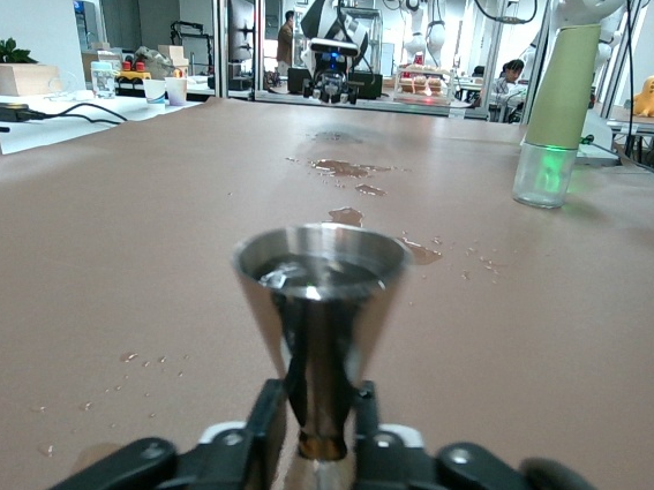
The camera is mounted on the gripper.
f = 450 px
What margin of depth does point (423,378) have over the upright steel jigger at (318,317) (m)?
roughly 0.156 m

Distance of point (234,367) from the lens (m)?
roughly 0.260 m

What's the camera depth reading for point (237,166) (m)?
roughly 0.727 m

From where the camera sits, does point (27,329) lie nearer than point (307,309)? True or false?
false

